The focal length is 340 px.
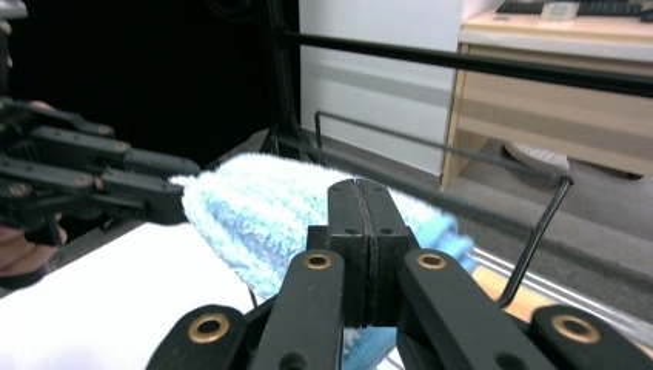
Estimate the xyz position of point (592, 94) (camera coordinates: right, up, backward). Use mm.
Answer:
(866, 292, -1079)

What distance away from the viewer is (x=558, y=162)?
154.4 centimetres

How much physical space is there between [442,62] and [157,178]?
1016mm

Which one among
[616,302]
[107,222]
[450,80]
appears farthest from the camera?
[107,222]

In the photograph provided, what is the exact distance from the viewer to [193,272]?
49.7 centimetres

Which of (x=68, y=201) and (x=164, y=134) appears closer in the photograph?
(x=68, y=201)

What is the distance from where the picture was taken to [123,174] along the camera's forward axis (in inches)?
6.32

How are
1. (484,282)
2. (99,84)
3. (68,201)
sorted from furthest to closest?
(99,84) > (484,282) > (68,201)

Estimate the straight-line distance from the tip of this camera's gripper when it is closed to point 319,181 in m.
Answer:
0.04

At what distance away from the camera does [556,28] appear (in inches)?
41.93

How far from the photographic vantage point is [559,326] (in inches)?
2.21

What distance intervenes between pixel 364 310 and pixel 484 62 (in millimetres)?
1015

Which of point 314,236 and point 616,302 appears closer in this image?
point 314,236

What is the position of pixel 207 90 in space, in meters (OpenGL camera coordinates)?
(-0.535, 0.426, -1.505)

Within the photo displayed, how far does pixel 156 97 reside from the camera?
1349 millimetres

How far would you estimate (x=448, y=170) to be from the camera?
61.62 inches

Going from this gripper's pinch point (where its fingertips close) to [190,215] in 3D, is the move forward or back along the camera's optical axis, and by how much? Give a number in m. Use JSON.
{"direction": "forward", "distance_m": 0.048}

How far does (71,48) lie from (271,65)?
0.73m

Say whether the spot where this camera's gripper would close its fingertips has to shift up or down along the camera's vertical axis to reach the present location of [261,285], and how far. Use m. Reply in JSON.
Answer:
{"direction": "down", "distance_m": 0.037}

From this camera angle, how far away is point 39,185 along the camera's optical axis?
14.9cm

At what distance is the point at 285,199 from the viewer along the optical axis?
15.1cm

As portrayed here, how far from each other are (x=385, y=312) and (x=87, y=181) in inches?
5.88

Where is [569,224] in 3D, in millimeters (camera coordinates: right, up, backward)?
(996, -162, -1360)

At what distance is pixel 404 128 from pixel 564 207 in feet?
2.54

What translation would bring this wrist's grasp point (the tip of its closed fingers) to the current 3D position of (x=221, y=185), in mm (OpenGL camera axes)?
(-60, 6, -51)

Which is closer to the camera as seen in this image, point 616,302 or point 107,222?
point 616,302

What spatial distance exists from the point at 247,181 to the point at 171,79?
1.41m
